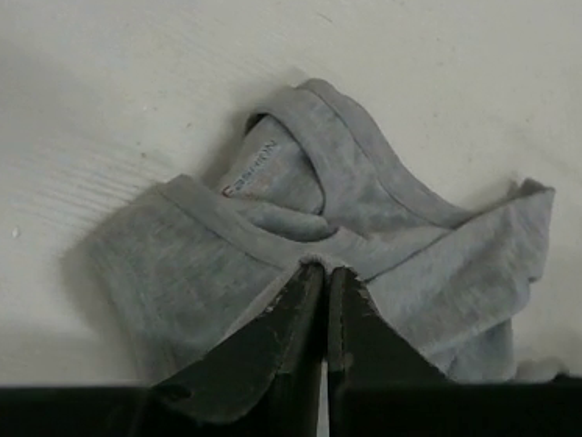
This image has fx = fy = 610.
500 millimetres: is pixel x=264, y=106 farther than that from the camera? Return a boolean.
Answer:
false
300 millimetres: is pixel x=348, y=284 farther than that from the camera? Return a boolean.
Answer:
false
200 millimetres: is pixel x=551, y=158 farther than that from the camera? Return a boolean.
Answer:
true
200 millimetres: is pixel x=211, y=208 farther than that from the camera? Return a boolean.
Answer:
true
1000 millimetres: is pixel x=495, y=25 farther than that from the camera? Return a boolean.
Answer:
false
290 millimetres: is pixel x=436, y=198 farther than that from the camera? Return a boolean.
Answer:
true
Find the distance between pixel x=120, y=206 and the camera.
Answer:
Its depth is about 288 millimetres.
